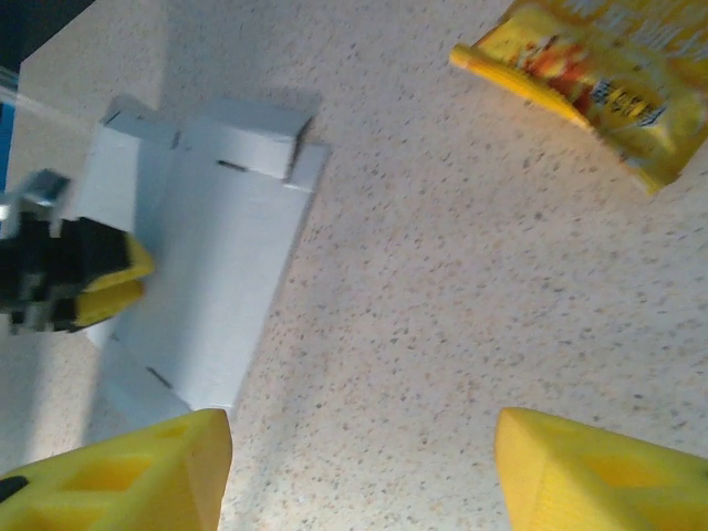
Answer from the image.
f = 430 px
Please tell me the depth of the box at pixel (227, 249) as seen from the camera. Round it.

36 cm or so.

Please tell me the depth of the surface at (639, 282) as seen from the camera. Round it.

21 cm or so.

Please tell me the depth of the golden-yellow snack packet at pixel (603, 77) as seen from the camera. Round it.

19 cm or so.

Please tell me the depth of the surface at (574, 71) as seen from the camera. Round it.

20 cm or so.

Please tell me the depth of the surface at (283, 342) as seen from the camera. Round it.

31 cm or so.

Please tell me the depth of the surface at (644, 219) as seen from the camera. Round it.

21 cm or so.

